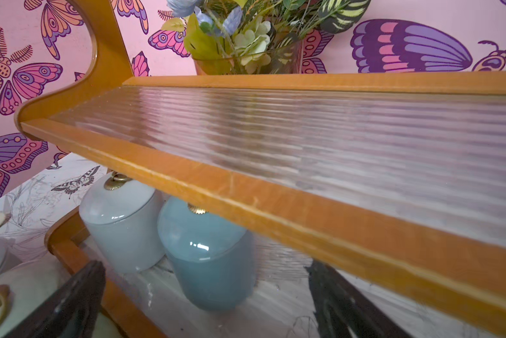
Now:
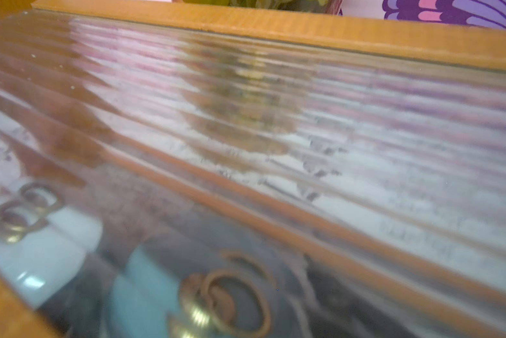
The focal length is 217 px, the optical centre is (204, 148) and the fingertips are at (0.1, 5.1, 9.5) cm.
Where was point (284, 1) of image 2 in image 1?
[263, 64]
